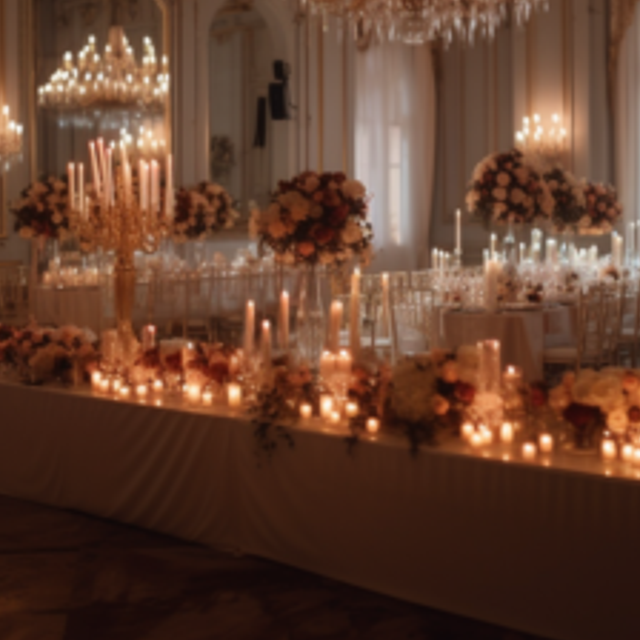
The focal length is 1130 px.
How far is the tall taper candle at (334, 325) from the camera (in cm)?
447.1
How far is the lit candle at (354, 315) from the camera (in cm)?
464.8
